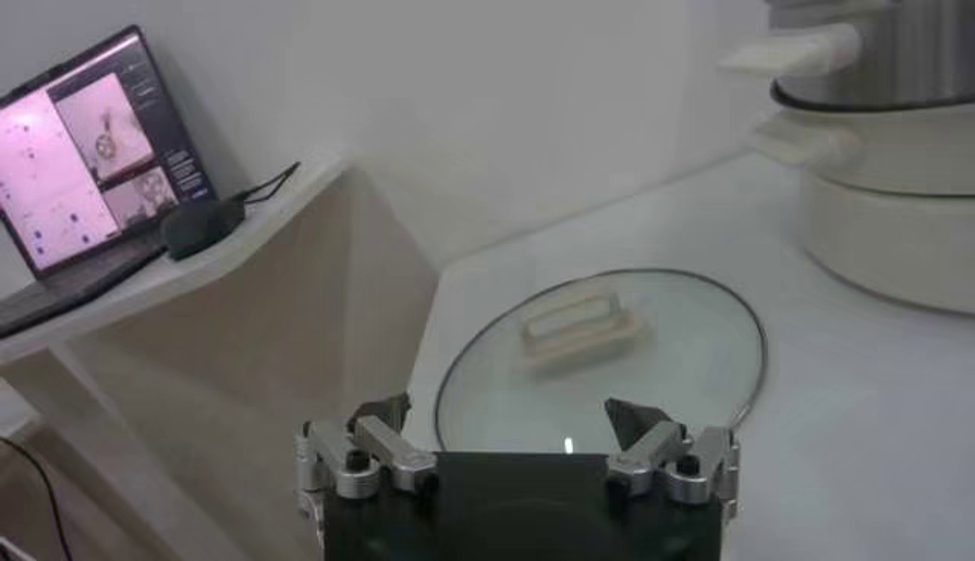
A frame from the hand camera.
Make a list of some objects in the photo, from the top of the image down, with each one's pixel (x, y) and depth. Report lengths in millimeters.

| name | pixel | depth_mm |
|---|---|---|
| laptop | [95, 148] | 682 |
| white electric pot | [905, 151] | 290 |
| black computer mouse | [191, 227] | 478 |
| white electric pot | [919, 249] | 316 |
| glass pot lid | [538, 378] | 439 |

